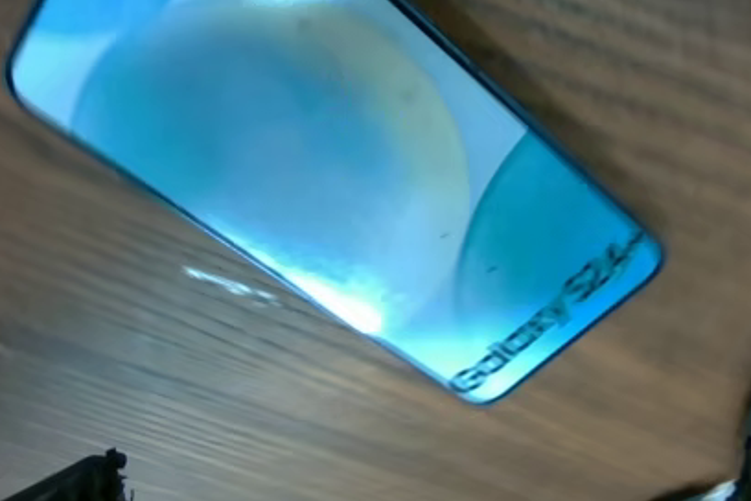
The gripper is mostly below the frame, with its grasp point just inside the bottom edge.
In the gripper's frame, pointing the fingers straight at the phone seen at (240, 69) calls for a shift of 1.5 inches to the left and 2.2 inches up.
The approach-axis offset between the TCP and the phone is 2.7 inches.
